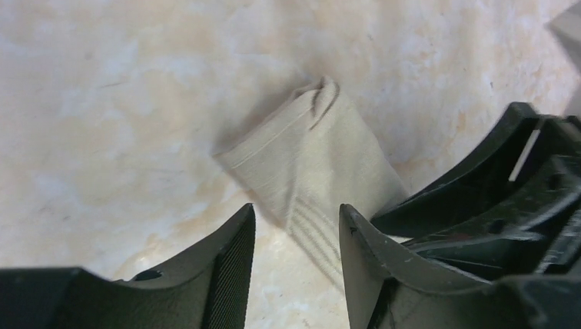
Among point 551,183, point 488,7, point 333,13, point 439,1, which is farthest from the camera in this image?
point 488,7

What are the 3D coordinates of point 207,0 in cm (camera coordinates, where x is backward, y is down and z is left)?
(-18.8, -9.2, 4.7)

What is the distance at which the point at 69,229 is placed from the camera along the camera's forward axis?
166mm

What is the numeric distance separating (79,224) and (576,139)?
248mm

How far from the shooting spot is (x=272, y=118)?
199 millimetres

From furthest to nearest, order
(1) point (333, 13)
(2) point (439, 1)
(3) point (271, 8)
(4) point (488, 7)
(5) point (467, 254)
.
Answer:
(4) point (488, 7)
(2) point (439, 1)
(1) point (333, 13)
(3) point (271, 8)
(5) point (467, 254)

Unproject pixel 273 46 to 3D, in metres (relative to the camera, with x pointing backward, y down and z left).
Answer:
(-0.209, -0.074, 0.011)

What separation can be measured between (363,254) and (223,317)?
0.041 m

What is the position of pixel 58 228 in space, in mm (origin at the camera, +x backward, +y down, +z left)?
(-164, 32, 114)

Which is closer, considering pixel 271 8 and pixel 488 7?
pixel 271 8

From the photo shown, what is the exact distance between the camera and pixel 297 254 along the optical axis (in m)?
0.231

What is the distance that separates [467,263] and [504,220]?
0.120ft

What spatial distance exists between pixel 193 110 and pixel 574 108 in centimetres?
20.8

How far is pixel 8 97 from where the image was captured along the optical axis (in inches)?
5.95

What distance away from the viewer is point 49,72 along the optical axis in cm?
15.7

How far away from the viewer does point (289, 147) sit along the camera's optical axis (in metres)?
0.204

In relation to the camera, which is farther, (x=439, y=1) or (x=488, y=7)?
(x=488, y=7)

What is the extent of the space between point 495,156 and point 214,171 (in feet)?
0.541

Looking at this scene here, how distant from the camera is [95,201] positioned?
6.71 inches

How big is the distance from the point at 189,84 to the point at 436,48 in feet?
0.684

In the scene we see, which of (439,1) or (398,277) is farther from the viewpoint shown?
(439,1)

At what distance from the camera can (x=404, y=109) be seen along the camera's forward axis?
26.6cm

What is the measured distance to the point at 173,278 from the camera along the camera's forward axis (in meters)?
0.069
